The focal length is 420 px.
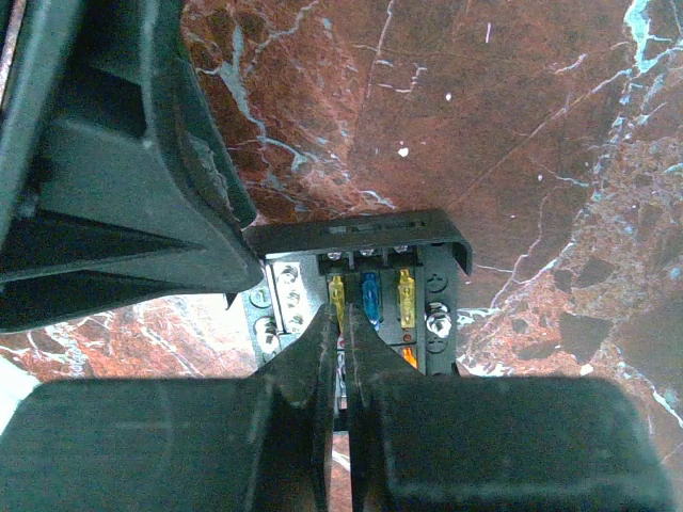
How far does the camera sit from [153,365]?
199 millimetres

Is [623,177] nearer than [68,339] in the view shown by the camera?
Yes

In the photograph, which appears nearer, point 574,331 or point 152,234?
point 152,234

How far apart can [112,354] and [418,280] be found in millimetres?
149

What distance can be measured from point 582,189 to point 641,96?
1.45 inches

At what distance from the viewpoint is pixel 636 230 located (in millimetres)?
171

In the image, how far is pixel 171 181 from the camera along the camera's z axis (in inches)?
3.06

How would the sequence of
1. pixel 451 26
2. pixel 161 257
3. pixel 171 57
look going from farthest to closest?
pixel 451 26 > pixel 161 257 > pixel 171 57

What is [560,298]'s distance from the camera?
0.184 metres

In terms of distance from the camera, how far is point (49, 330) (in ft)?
0.628

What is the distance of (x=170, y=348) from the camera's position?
19.5 cm

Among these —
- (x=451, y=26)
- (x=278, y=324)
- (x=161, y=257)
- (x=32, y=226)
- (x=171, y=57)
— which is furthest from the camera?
(x=278, y=324)

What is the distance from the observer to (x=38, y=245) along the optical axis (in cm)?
8.6

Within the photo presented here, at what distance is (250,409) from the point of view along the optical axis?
1.27 inches

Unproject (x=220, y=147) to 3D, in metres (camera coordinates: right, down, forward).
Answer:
(-0.037, -0.034, 0.126)

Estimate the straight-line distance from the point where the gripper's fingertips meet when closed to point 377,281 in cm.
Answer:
2.0

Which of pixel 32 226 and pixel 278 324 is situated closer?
pixel 32 226

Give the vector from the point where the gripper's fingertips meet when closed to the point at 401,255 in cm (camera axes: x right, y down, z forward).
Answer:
(2.7, -1.9, 0.7)

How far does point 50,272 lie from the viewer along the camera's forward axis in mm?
88

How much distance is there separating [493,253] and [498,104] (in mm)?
59

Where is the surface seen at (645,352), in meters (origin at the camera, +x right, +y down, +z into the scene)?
(0.142, 0.044, 0.196)

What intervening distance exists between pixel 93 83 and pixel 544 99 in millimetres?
144

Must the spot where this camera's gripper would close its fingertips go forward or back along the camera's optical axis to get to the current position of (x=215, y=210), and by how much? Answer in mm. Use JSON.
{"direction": "back", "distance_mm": 52}

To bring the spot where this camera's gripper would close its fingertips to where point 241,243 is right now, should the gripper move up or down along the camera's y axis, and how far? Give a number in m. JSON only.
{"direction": "up", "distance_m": 0.022}

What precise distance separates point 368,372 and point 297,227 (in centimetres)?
9.0

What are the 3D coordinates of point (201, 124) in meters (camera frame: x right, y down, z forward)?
(-0.040, -0.038, 0.117)
